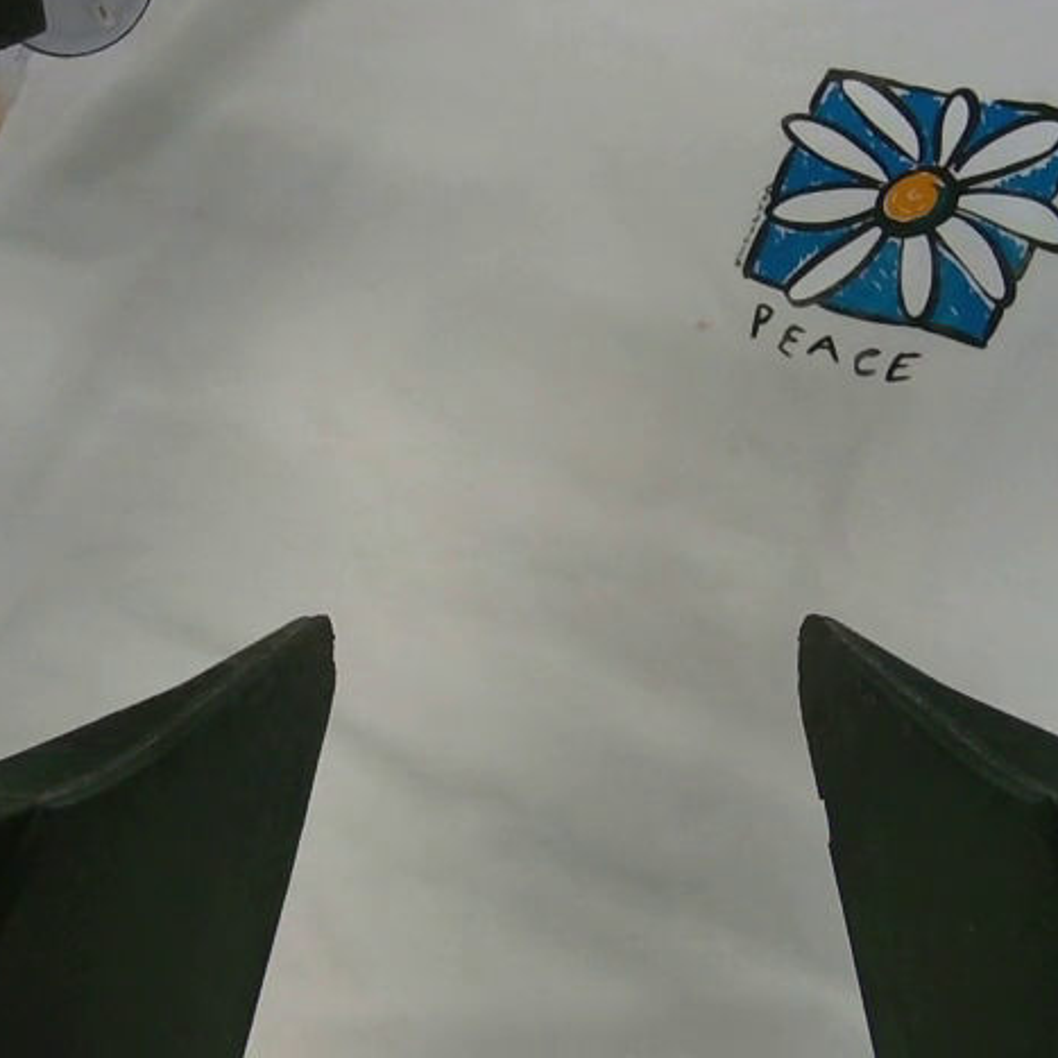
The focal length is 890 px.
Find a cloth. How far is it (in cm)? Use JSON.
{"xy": [442, 311], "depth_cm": 29.1}
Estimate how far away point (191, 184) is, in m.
0.32
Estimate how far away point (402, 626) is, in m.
0.29
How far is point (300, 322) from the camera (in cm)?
30.6
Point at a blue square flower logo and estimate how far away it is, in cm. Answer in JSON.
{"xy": [911, 198], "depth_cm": 25.0}
